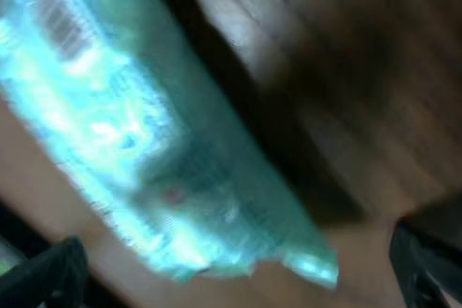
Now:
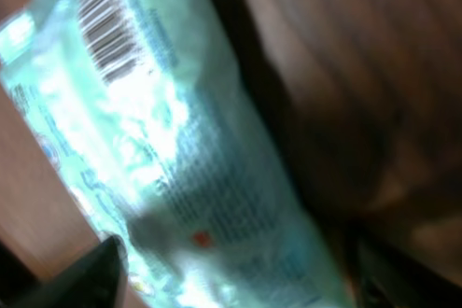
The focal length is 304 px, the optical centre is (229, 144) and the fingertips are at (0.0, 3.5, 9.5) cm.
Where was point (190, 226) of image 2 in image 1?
[161, 184]
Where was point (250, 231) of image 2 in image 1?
[210, 182]
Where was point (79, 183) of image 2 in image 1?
[69, 159]
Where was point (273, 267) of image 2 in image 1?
[239, 214]
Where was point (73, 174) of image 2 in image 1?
[63, 151]
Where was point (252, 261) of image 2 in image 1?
[215, 209]
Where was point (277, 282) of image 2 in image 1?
[244, 228]
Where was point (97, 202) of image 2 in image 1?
[88, 174]
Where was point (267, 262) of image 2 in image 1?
[228, 209]
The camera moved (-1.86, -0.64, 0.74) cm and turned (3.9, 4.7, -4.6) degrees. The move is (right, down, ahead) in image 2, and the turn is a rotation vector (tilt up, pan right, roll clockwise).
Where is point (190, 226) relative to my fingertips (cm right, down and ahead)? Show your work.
Same point in image 1: (161, 184)
Lens distortion: small
Corrected for the turn = (161, 184) rotated by (-3.9, -4.7, 4.6) degrees = (129, 200)
Disparity in x = 129 - 190 = -61 px
Pixels from centre = 129 - 229 = -100 px
Depth = (focal length * move right - pixels from centre * move ahead) / disparity = (304 * (-1.86) - (-100) * 0.74) / (-61) = (-565.44 - (-74)) / (-61) = -491.44 / (-61) = 8.1 cm
Right of the camera = (x - centre x) * depth / focal length = (190 - 229) * 8.1 / 304 = -1.0 cm
Down from the camera = (y - centre y) * depth / focal length = (226 - 144) * 8.1 / 304 = 2.2 cm
From the fingertips = (right, down, depth) - fingertips = (-1.0, 2.2, 8.1) - (0.0, 3.5, 9.5) = (-1.0, -1.3, -1.4) cm
Would the fingertips close on that exact spot? maybe
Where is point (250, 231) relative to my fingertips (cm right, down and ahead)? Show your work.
Same point in image 1: (210, 182)
Lens distortion: small
Corrected for the turn = (210, 182) rotated by (-3.9, -4.7, 4.6) degrees = (181, 201)
Disparity in x = 181 - 250 = -69 px
Pixels from centre = 181 - 229 = -48 px
Depth = (focal length * move right - pixels from centre * move ahead) / disparity = (304 * (-1.86) - (-48) * 0.74) / (-69) = (-565.44 - (-35.52)) / (-69) = -529.92 / (-69) = 7.7 cm
Right of the camera = (x - centre x) * depth / focal length = (250 - 229) * 7.7 / 304 = 0.5 cm
Down from the camera = (y - centre y) * depth / focal length = (231 - 144) * 7.7 / 304 = 2.2 cm
From the fingertips = (right, down, depth) - fingertips = (0.5, 2.2, 7.7) - (0.0, 3.5, 9.5) = (0.5, -1.3, -1.8) cm
Would the fingertips close on that exact spot? no
